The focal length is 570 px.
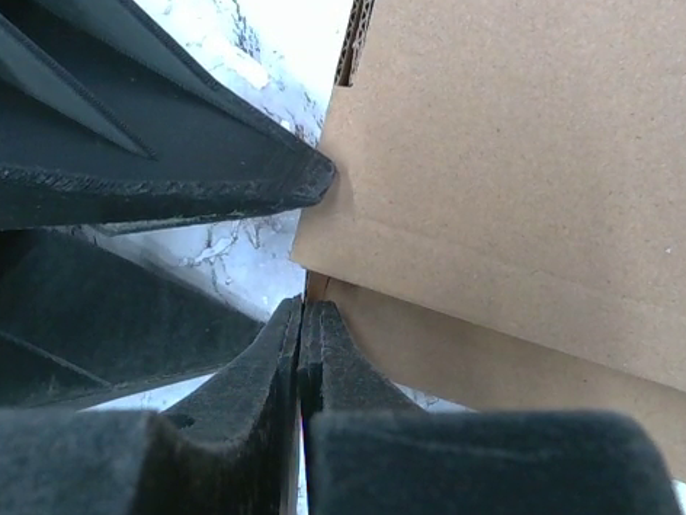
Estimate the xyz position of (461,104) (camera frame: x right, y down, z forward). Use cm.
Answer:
(2.4, -3.1, 11.5)

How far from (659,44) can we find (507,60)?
0.027 metres

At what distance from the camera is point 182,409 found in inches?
3.12

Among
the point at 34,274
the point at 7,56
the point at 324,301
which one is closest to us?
the point at 7,56

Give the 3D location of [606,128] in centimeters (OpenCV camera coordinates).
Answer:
(5.1, -2.5, 10.9)

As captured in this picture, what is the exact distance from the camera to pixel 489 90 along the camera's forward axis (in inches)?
4.45

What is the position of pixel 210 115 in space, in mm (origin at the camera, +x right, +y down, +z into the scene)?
(-26, -28, 110)

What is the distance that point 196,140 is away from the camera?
0.344 feet

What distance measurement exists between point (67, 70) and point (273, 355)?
6.4cm

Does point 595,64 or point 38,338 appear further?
point 38,338

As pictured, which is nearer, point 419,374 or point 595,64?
point 595,64

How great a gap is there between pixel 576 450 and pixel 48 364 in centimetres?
14.5

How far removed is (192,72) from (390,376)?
0.085 meters

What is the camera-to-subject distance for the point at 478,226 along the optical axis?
11.8cm

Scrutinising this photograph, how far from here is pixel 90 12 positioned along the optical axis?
10.7 centimetres

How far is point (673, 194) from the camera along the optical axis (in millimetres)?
109

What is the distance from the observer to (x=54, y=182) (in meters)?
0.086

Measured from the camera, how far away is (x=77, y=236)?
0.173m

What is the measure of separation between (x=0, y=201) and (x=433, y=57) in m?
0.082

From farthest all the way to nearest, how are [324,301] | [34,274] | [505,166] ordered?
[34,274] > [324,301] > [505,166]

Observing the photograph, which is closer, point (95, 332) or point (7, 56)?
point (7, 56)

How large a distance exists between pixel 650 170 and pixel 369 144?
55 millimetres

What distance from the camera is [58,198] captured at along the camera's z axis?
8.7 cm
